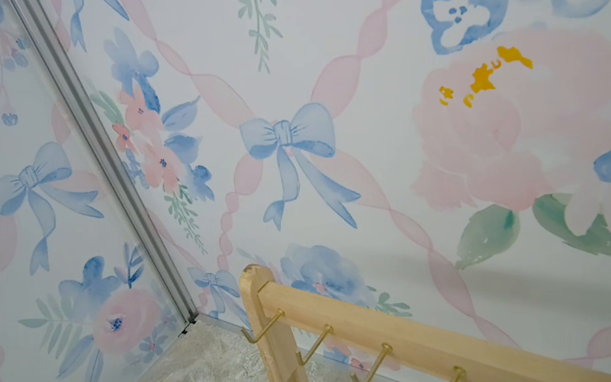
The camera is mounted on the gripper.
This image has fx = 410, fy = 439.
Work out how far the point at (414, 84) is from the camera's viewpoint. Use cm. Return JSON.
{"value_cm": 40.6}
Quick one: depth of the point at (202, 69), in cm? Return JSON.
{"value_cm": 53.9}
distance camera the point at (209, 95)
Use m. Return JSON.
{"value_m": 0.554}
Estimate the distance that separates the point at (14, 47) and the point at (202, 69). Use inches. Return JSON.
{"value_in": 13.2}
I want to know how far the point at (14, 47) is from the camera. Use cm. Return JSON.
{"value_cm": 63.8}
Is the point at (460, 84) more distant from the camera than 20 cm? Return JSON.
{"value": true}
